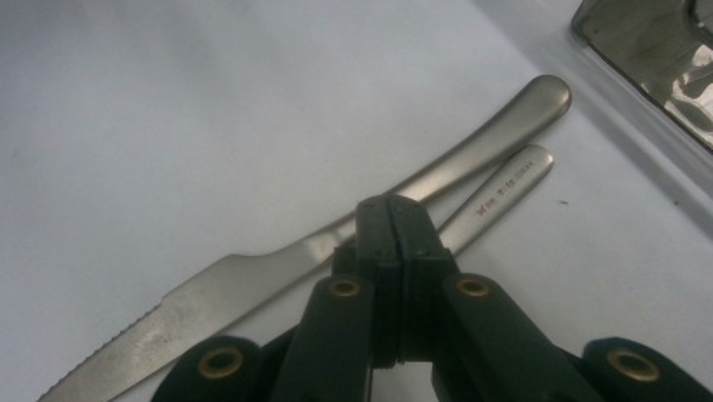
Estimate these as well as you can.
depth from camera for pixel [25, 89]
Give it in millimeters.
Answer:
159
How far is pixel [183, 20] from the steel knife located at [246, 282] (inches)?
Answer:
5.0
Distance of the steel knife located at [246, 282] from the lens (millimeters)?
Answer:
122
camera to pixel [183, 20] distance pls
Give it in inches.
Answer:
6.7
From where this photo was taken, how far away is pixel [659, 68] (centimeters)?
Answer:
13.4
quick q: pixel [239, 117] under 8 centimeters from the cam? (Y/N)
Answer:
N
